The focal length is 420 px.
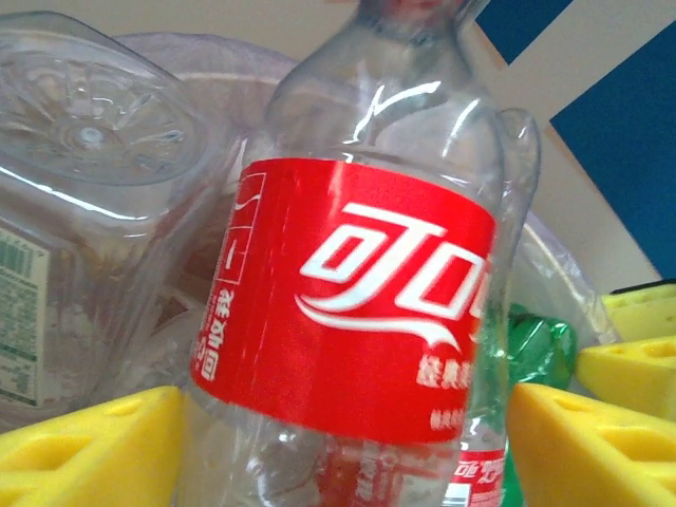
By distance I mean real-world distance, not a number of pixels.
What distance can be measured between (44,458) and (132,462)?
0.047ft

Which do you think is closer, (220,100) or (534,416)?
(534,416)

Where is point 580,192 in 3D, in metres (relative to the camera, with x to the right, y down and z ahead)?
(0.372, -0.093, 0.635)

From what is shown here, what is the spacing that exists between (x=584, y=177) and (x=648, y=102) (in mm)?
123

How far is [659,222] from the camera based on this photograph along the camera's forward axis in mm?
571

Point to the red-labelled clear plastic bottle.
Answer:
(359,306)

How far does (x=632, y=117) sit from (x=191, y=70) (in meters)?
0.622

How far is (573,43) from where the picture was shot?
582 mm

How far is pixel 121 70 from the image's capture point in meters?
0.133

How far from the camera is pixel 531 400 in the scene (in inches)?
3.23

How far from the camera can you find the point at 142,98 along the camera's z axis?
14.1 cm

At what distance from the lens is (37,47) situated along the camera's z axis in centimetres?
11.8

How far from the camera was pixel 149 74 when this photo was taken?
138 millimetres

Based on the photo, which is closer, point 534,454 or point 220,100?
point 534,454

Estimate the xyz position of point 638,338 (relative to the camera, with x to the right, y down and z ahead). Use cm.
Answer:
(14.8, 4.2, 20.2)

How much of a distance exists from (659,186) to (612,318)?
0.479 meters

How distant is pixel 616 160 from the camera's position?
587 mm

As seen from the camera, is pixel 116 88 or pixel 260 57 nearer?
pixel 116 88
